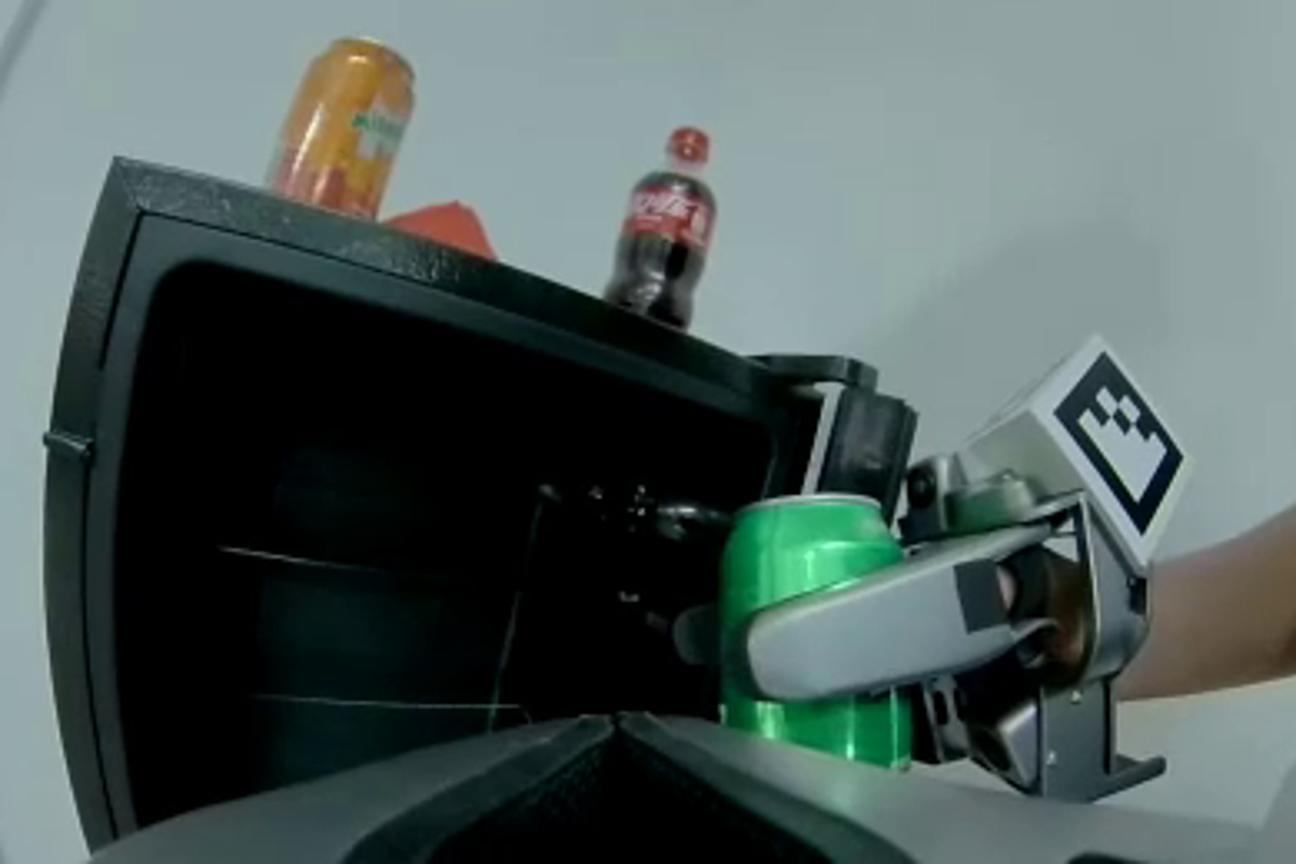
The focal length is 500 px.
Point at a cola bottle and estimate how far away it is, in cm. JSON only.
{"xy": [669, 230], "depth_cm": 30.7}
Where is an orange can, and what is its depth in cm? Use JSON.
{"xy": [343, 131], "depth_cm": 21.3}
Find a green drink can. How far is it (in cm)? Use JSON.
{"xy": [809, 543], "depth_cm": 15.5}
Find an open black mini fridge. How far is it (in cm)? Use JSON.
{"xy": [390, 543], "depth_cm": 48.2}
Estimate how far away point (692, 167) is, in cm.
32.4
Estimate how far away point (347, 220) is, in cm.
17.8
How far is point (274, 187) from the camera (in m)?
0.207
